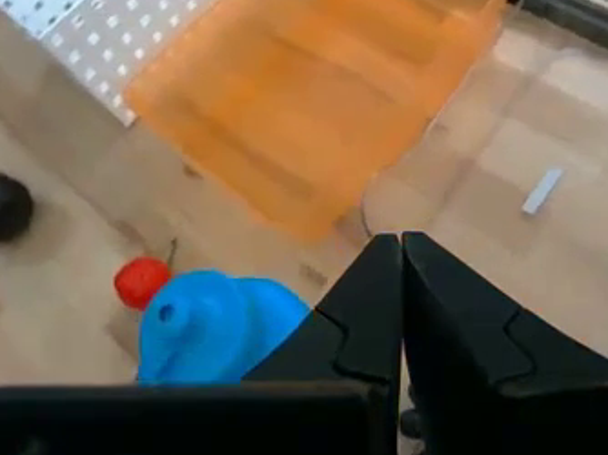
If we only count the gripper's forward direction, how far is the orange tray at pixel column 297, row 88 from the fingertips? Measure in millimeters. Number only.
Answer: 398
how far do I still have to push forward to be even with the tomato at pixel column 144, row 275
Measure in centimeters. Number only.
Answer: 26.3
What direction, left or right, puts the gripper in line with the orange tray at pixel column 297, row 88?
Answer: left
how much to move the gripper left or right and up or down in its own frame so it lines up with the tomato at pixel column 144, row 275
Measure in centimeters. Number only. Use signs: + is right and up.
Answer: [-15.7, -16.1]
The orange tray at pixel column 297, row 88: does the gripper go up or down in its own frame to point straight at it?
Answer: down
